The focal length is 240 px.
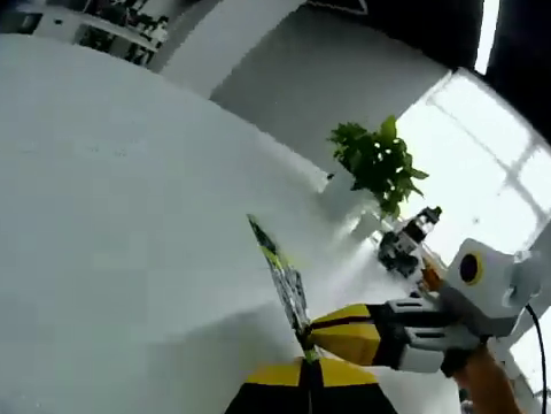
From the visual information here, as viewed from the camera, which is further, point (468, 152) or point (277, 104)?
point (277, 104)

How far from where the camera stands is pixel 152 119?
1.202ft

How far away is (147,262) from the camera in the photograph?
15.8 centimetres

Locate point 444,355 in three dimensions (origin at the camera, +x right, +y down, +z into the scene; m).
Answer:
(0.121, 0.104, 0.119)

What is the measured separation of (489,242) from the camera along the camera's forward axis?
1491 millimetres

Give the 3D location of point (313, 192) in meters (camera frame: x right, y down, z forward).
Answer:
(0.125, -0.048, 0.793)

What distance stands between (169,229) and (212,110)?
0.692 meters

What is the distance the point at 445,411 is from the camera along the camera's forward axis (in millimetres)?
209

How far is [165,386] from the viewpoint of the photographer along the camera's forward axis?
0.096 m

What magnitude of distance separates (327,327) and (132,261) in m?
0.152

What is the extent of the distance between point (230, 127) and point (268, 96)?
2.324 meters

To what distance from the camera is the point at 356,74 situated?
2.272 metres

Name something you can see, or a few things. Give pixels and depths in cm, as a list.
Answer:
- potted plant [377, 163]: 74.1 cm

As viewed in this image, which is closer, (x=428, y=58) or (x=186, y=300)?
(x=186, y=300)

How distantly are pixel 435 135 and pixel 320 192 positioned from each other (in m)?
1.727

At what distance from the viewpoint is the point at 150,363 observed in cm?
10.2

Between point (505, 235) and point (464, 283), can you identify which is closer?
point (464, 283)

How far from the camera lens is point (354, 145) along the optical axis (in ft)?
2.557
